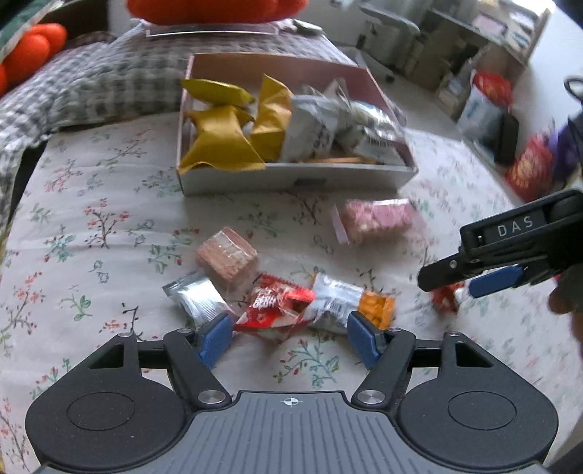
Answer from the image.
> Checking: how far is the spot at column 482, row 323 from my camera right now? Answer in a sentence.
The image puts the spot at column 482, row 323 at a depth of 0.234 metres.
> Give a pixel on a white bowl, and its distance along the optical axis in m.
I can't tell, because I don't see any white bowl.
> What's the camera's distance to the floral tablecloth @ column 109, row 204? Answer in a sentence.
From the viewpoint of this photo, the floral tablecloth @ column 109, row 204 is 0.222 metres away.
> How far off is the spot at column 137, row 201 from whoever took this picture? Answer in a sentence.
The distance from the camera to the spot at column 137, row 201 is 0.231 metres.
